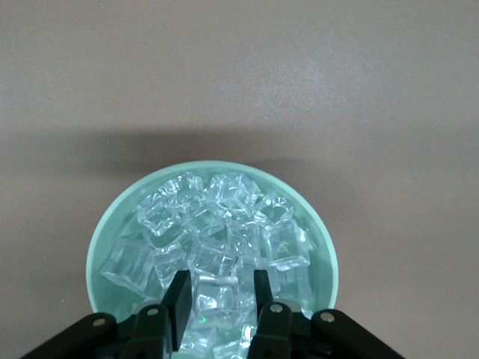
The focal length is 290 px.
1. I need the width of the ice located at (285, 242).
2.5 centimeters
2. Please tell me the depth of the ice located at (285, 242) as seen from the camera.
16.9 centimeters
